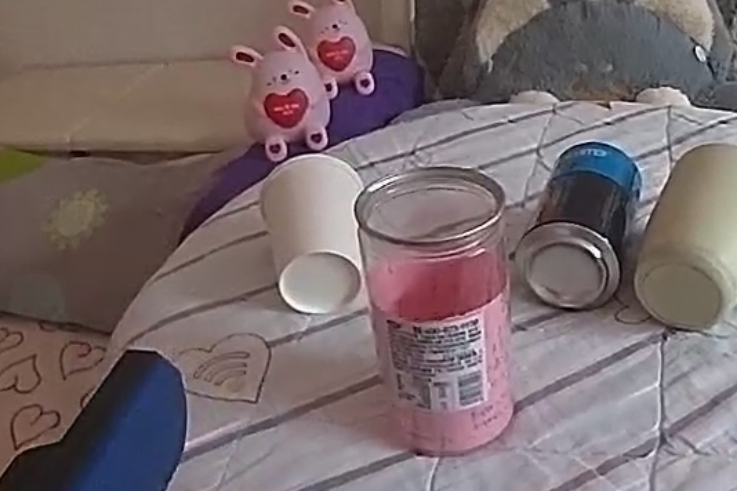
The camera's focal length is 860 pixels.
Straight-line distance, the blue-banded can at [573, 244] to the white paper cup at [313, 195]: 172 mm.
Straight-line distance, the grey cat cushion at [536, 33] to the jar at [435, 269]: 932 mm.
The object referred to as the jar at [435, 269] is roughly 142 mm long.
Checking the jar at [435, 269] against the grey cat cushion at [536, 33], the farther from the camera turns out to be the grey cat cushion.
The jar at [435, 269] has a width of 61 mm.
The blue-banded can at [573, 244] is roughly 55 mm across.
